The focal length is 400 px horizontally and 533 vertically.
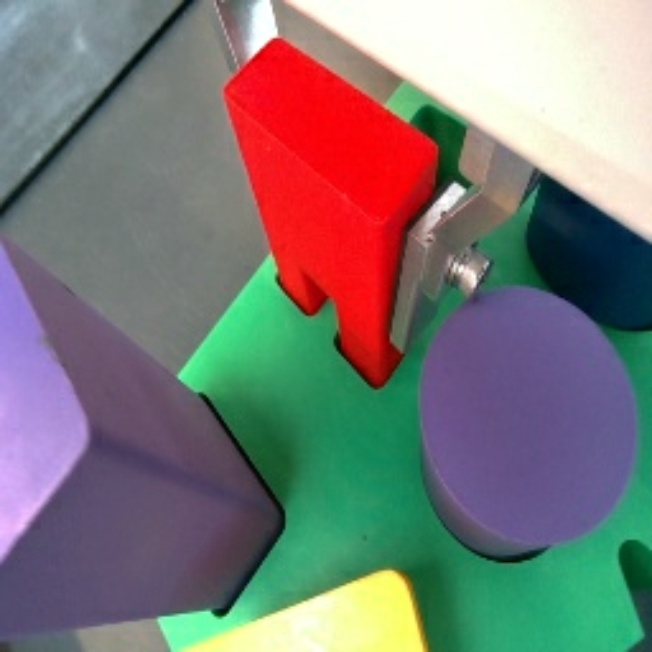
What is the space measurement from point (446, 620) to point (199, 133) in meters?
0.290

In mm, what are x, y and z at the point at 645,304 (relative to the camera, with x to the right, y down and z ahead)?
(113, -6, 136)

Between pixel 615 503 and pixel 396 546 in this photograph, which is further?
pixel 396 546

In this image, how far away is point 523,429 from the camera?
0.327 feet

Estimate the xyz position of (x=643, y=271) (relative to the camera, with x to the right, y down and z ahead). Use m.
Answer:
(0.104, -0.013, 0.126)

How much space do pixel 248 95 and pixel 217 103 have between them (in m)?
0.223

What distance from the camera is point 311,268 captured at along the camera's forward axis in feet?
0.464

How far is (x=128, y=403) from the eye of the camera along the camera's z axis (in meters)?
0.084

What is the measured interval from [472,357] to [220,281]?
0.186 metres

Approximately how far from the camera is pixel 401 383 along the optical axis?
159 mm

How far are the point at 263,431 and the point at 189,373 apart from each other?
4.5 cm

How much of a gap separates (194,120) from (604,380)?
0.305m

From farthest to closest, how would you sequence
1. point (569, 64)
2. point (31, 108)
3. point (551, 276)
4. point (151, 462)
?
point (31, 108), point (551, 276), point (151, 462), point (569, 64)

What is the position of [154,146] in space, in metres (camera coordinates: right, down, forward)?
(-0.132, -0.108, 0.317)

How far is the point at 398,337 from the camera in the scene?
0.134 meters

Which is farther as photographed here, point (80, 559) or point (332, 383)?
point (332, 383)

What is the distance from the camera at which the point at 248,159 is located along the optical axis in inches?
5.17

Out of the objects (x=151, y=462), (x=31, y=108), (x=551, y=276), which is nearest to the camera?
(x=151, y=462)

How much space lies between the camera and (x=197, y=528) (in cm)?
10.1

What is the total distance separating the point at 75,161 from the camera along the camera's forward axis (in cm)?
33.5

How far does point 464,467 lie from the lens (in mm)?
99

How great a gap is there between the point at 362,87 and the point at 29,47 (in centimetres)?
28.2

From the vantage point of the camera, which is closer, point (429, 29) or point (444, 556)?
point (429, 29)
